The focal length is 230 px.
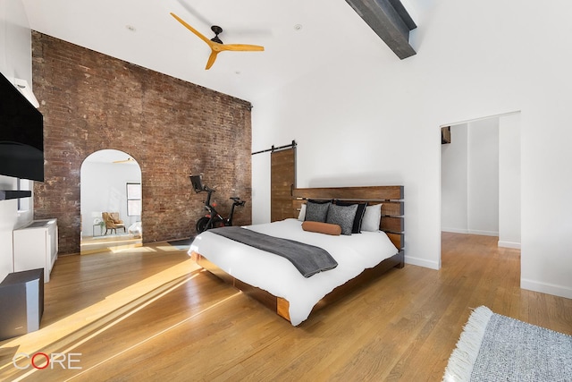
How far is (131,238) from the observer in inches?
195

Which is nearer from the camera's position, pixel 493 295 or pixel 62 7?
pixel 493 295

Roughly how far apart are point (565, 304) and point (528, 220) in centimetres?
85

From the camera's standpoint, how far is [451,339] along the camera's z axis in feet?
5.82

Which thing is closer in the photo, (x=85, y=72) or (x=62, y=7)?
(x=62, y=7)

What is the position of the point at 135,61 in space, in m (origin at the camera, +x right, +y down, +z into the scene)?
(-3.00, -2.58, 4.66)

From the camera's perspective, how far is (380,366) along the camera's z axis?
60.1 inches

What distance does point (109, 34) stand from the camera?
3.86 m

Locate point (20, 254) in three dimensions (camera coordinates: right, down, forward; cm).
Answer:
(-323, 77, 284)

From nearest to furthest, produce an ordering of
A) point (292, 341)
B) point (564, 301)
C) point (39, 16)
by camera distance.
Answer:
1. point (292, 341)
2. point (564, 301)
3. point (39, 16)

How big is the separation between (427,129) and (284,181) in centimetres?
309

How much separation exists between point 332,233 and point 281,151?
3121mm

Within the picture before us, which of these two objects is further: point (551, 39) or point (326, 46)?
point (326, 46)

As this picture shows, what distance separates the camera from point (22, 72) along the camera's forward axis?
331cm

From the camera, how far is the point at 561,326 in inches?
75.5

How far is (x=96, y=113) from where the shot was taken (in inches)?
173

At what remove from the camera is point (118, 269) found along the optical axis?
11.0ft

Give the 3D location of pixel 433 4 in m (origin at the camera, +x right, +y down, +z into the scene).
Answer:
(2.09, -2.64, 3.32)

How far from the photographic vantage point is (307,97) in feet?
16.7

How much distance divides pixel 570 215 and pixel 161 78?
6832mm

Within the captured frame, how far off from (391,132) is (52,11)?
212 inches

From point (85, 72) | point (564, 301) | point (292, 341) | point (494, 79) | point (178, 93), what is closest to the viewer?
point (292, 341)

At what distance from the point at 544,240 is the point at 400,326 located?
2040mm
